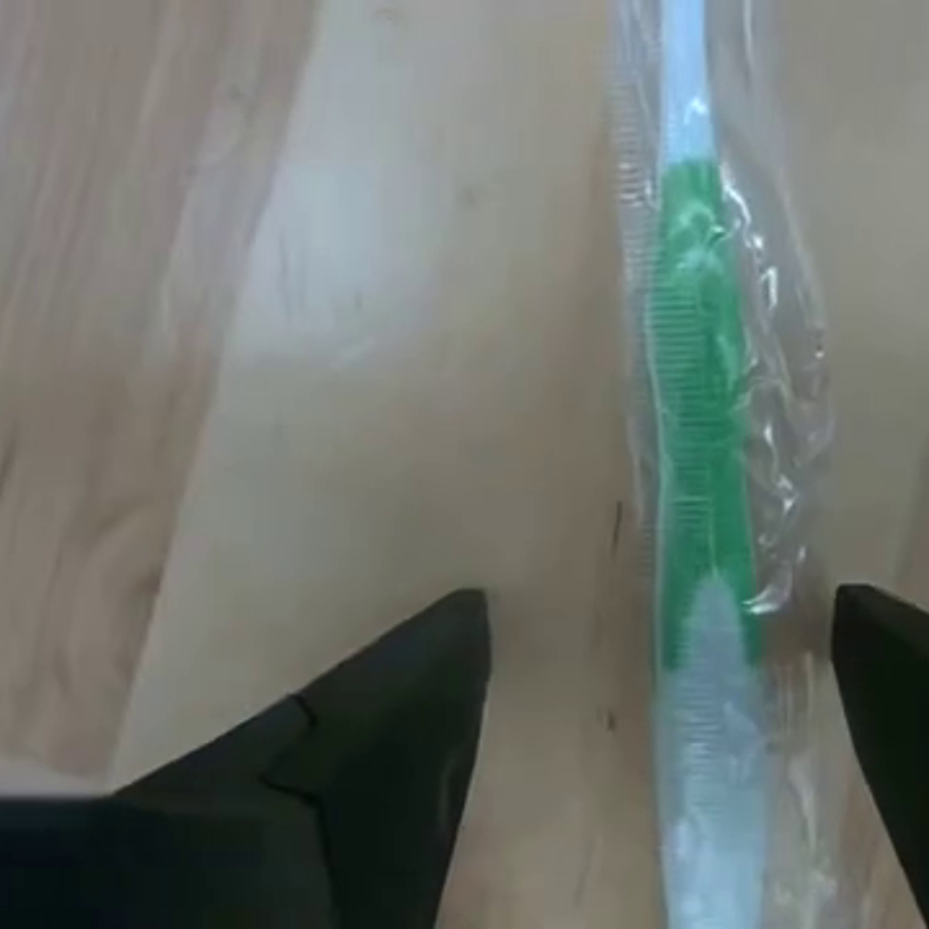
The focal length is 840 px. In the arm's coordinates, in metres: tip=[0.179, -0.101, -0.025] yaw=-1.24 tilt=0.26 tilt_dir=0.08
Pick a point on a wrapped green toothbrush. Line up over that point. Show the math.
Wrapped green toothbrush: pixel (703, 491)
Where the gripper would land: (668, 618)
Error right in the picture ≈ 0.003 m
Error up in the picture ≈ 0.018 m
Picture right, in the arm's axes = (cos(yaw), sin(yaw)) = (cos(-1.24), sin(-1.24)) = (0.325, -0.946)
Picture up, in the arm's axes = (-sin(yaw), cos(yaw)) = (0.946, 0.325)
Move = error right × picture right + error up × picture up = 0.003 × (0.325, -0.946) + 0.018 × (0.946, 0.325) = (0.018, 0.003) m
New position = tip + move = (0.179, -0.101) + (0.018, 0.003) = (0.197, -0.098) m
Distance to move = √(0.018² + 0.003²) = 0.018 m
Lined up already (within 0.02 m)? 0.018 < 0.02, so yes
